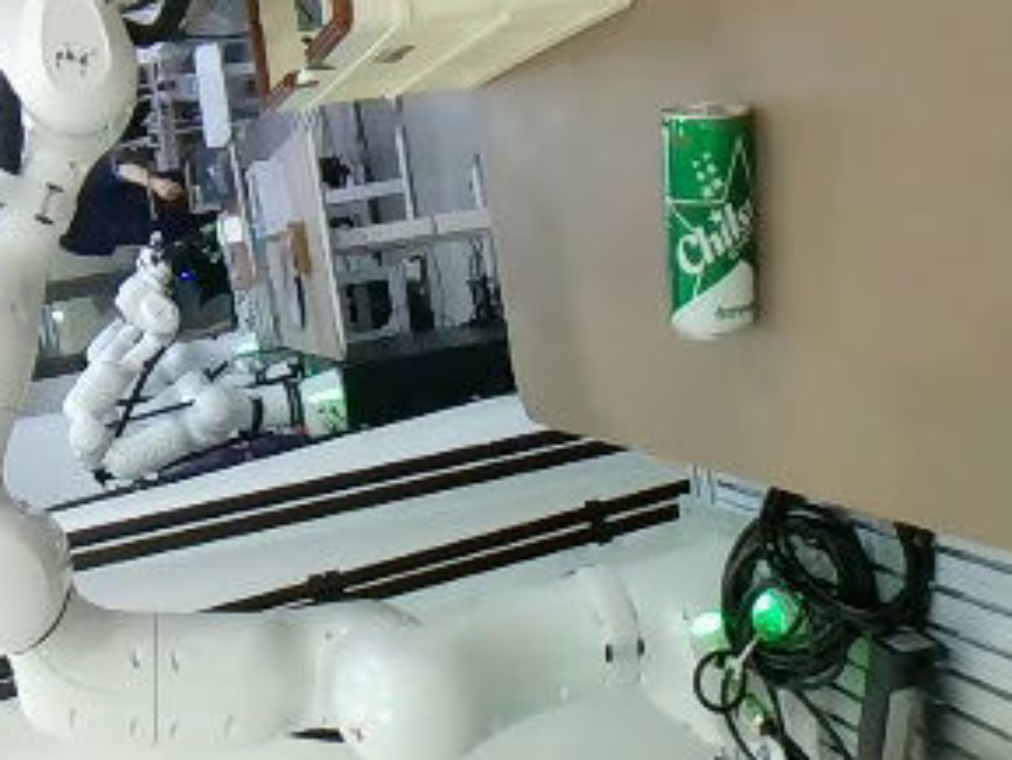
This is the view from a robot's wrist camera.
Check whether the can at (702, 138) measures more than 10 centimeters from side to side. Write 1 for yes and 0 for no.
0
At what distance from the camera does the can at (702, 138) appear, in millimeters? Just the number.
694
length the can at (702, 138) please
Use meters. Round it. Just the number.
0.14
